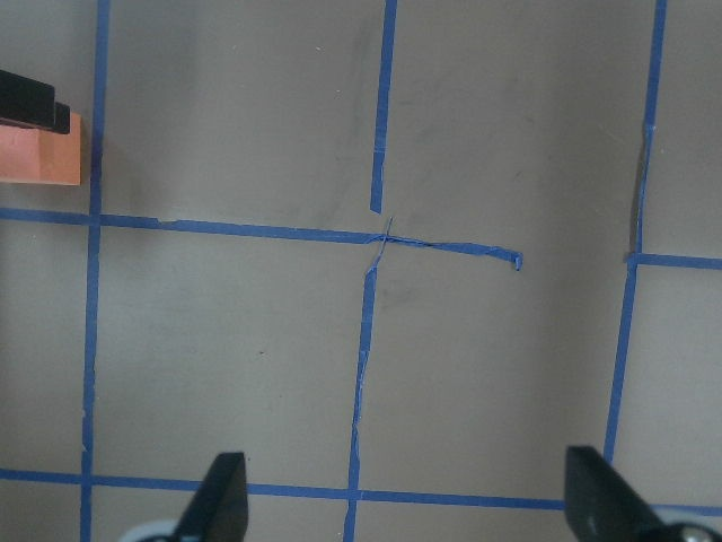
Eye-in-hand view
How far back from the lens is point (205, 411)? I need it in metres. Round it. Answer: Approximately 0.48 metres.
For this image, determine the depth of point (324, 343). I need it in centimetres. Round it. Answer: Approximately 48 centimetres.
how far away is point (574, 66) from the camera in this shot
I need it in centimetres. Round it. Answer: Approximately 46 centimetres.
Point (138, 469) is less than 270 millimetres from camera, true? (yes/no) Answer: No.
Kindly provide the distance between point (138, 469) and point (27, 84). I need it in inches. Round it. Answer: Approximately 13 inches.
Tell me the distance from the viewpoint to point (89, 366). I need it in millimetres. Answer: Approximately 470 millimetres.
